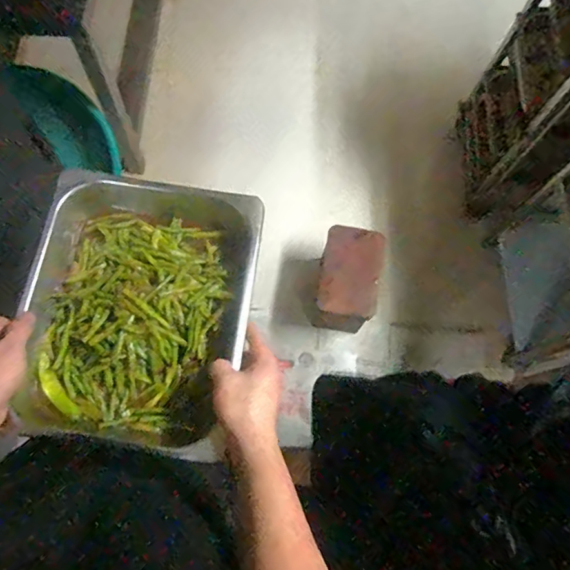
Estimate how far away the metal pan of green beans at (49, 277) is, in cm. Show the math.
Edges: (157, 181), (116, 441)
Physical size ≈ 32.3 cm
Size in the image = √((157 - 116)² + (441 - 181)²) = 263 px
Focal length ≈ 490 px
Distance from the camera = focal length × physical size / size in the image = 490 × 32.3 / 263 = 60.2 cm
